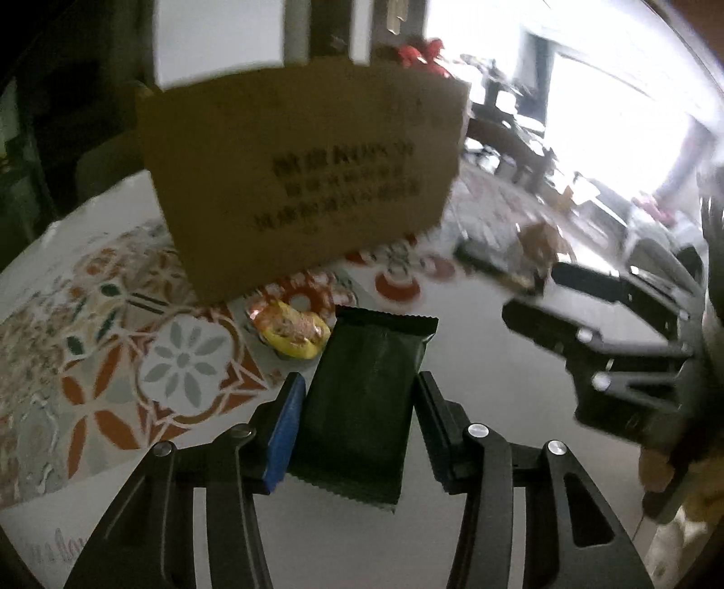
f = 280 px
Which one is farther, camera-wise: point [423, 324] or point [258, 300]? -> Point [258, 300].
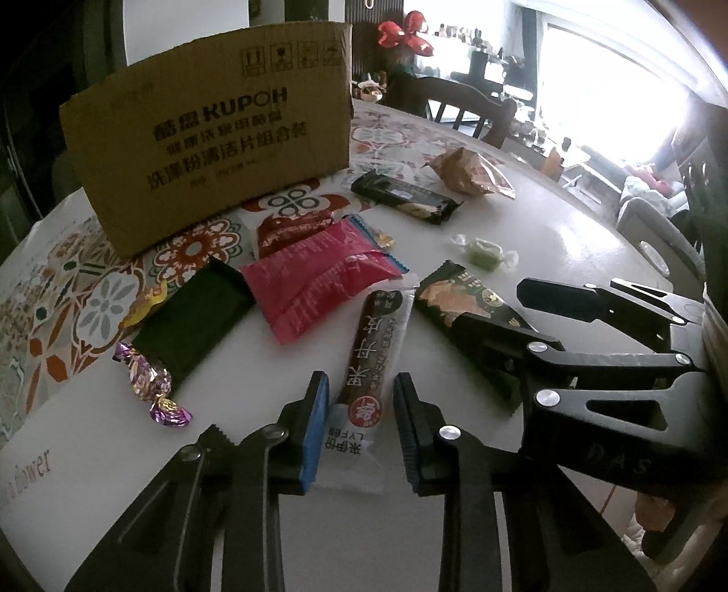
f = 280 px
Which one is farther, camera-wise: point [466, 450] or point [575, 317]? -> Point [575, 317].
